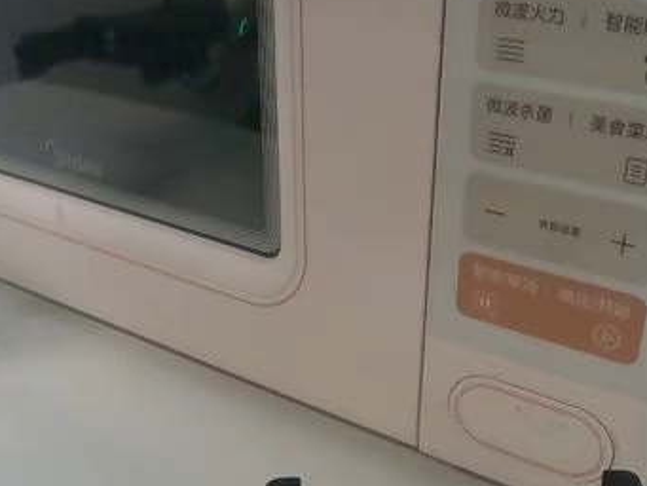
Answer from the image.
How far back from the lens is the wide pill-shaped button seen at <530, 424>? 240 millimetres
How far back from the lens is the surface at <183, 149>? 300 millimetres
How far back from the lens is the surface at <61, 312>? 404 millimetres
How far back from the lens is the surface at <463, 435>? 259 millimetres
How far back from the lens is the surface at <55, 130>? 344 millimetres
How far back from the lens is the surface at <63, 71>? 326 millimetres
